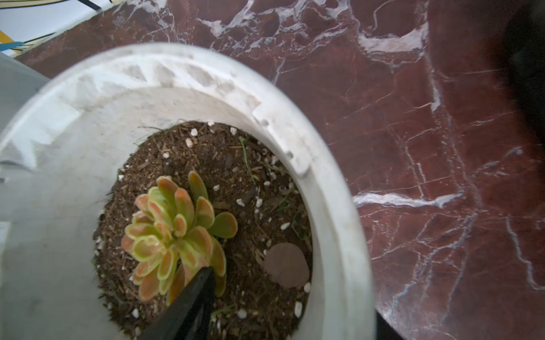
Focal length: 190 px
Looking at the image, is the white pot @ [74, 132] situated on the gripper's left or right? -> left
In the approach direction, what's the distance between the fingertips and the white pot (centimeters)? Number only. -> 3.6
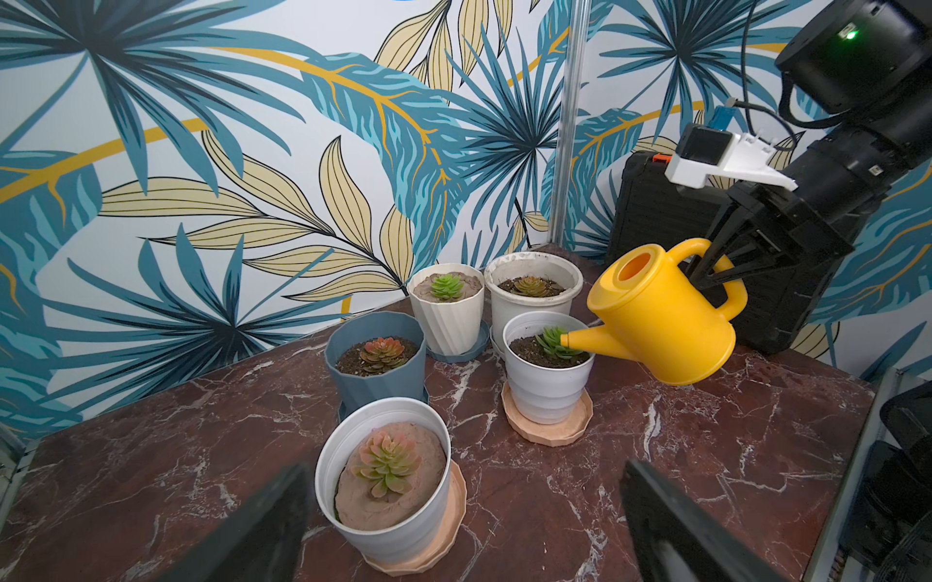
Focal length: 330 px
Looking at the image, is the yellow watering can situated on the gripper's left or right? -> right
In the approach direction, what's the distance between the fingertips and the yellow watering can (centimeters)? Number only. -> 21.5
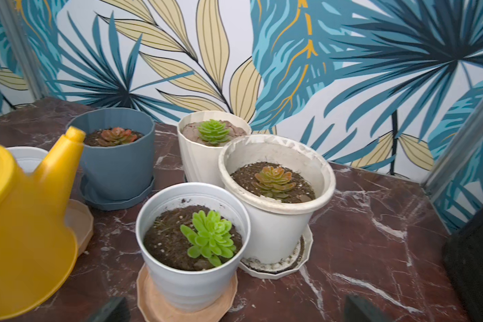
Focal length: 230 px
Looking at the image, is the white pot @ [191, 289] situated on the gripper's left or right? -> left
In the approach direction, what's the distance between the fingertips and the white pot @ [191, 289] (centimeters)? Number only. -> 10.0
